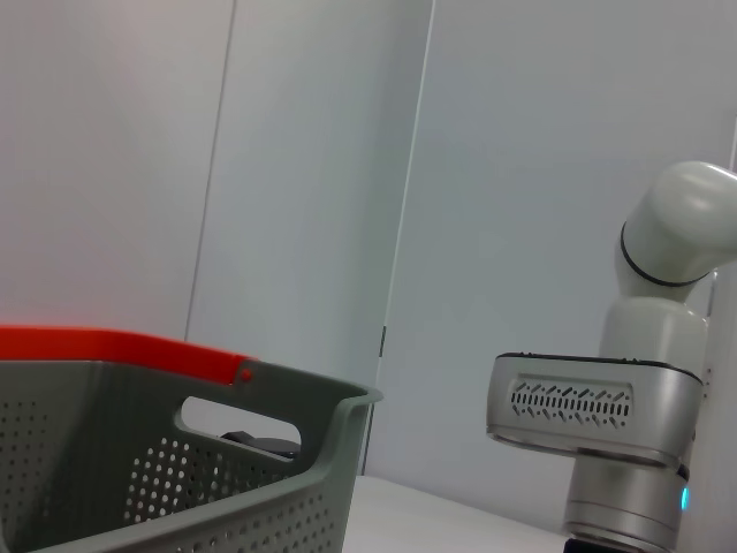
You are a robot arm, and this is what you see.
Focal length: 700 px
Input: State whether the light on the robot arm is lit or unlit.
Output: It is lit
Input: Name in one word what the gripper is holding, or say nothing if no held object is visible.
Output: Nothing
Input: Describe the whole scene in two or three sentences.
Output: A grey perforated basket with a red section along its rim sits on a white surface at the left. A white and silver robot arm with a vented housing stands at the right. Plain pale panels with thin vertical seams fill the background.
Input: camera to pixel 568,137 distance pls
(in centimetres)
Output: 89.7cm
